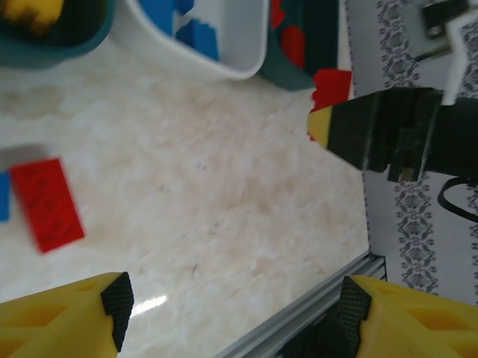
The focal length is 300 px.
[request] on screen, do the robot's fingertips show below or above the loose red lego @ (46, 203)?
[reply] below
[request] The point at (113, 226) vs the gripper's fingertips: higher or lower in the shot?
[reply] higher
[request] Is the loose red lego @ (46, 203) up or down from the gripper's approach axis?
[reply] down
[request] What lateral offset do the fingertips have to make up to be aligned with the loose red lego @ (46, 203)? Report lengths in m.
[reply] 0.134 left
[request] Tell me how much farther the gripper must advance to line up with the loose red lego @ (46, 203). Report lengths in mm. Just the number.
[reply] 108
